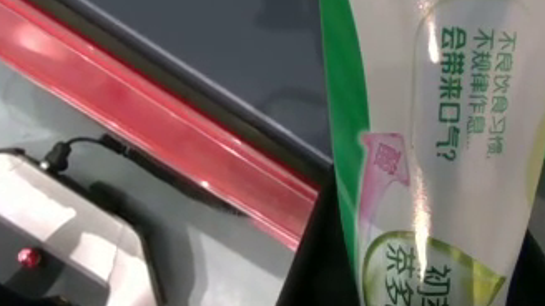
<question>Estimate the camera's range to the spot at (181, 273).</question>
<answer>I'd estimate 1.043 metres.</answer>
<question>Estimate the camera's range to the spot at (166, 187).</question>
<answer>I'd estimate 1.066 metres.</answer>
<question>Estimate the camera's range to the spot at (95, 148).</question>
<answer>I'd estimate 1.072 metres.</answer>
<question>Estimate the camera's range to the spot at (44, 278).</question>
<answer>I'd estimate 0.903 metres.</answer>
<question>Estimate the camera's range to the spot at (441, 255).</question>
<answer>I'd estimate 0.065 metres.</answer>
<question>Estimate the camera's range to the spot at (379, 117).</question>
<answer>I'd estimate 0.065 metres.</answer>
